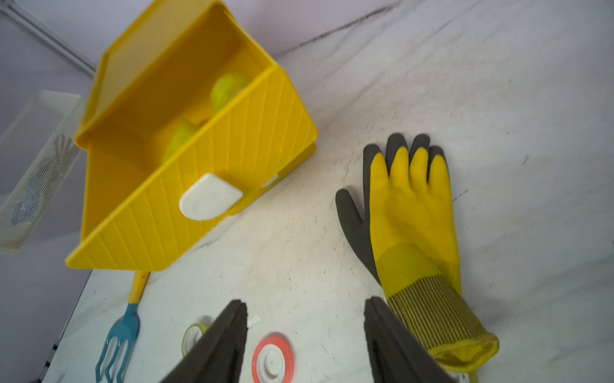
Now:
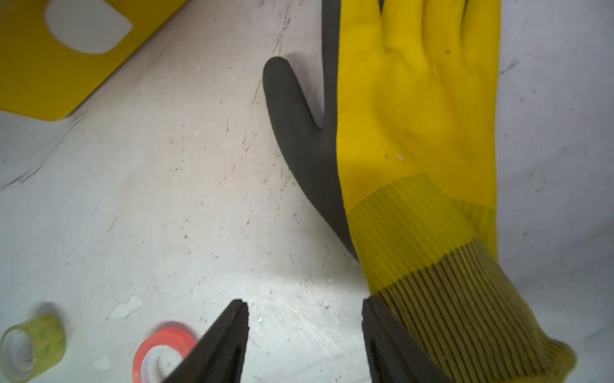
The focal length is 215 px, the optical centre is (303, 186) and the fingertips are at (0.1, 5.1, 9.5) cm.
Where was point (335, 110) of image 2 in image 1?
[369, 213]
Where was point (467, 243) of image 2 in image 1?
[432, 275]
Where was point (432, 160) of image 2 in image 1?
[418, 237]
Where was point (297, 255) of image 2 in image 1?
[352, 292]
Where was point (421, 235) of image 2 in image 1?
[408, 269]
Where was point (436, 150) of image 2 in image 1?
[423, 233]
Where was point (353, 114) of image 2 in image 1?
[376, 215]
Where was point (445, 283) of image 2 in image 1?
[419, 292]
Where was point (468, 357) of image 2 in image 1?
[432, 328]
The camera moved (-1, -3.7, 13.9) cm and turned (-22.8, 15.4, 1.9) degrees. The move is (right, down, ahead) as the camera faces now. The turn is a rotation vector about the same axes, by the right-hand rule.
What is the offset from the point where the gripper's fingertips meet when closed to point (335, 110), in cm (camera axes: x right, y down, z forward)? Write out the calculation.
Match in image 1: (369, 213)
Lens distortion: small
With the camera's turn undone = (369, 213) rotated by (22.8, -15.4, -1.9) degrees = (309, 125)
Shift in x = 309 - 335 = -26 px
Pixels from centre = 309 - 303 = 6 px
Depth = (focal length * move right - pixels from centre * move ahead) / shift = (215 * (-1) - 6 * 13.9) / (-26) = (-215 - 83.4) / (-26) = -298.4 / (-26) = 11.5 cm
Right of the camera: about 1.7 cm
Down from the camera: about -3.8 cm
From the fingertips = (right, down, depth) - fingertips = (1.7, -3.8, 11.5) - (0.1, 5.1, 9.5) = (1.6, -8.9, 2.0) cm
Between the fingers? no
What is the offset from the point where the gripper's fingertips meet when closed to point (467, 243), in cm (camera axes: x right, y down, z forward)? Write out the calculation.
Match in image 1: (432, 275)
Lens distortion: small
With the camera's turn undone = (432, 275) rotated by (22.8, -15.4, -1.9) degrees = (358, 177)
Shift in x = 358 - 467 = -109 px
Pixels from centre = 358 - 303 = 55 px
Depth = (focal length * move right - pixels from centre * move ahead) / shift = (215 * (-1) - 55 * 13.9) / (-109) = (-215 - 764.5) / (-109) = -979.5 / (-109) = 9.0 cm
Right of the camera: about 6.9 cm
Down from the camera: about 2.2 cm
From the fingertips = (right, down, depth) - fingertips = (6.9, 2.2, 9.0) - (0.1, 5.1, 9.5) = (6.8, -2.9, -0.5) cm
Between the fingers? no
